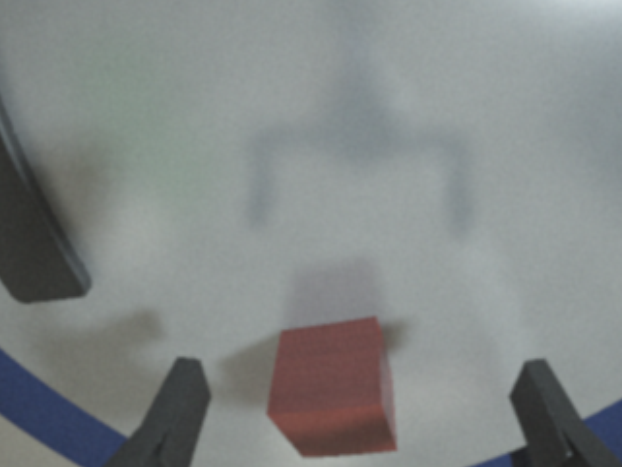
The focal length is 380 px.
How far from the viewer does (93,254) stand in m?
0.163

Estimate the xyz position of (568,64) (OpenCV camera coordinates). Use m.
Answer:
(0.086, -0.058, 0.098)

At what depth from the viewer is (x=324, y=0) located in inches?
3.88

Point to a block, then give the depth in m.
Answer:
(334, 390), 0.139 m

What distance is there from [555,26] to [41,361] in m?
0.363

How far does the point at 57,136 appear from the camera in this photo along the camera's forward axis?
0.130 meters

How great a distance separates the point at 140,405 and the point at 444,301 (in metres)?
0.229

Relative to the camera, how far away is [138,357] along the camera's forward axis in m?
0.206

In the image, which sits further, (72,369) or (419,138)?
(72,369)

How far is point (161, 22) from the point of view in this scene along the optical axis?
10.5 centimetres

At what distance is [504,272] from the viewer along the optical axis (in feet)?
0.483

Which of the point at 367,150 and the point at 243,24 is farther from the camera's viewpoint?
the point at 367,150

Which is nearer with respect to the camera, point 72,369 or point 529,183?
point 529,183

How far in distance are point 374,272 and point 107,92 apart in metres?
0.127

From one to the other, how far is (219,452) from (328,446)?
17.3 cm

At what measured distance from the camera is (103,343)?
8.00 inches

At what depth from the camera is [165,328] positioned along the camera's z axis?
0.611ft

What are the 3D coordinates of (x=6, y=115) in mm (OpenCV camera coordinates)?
(-134, -52, 122)
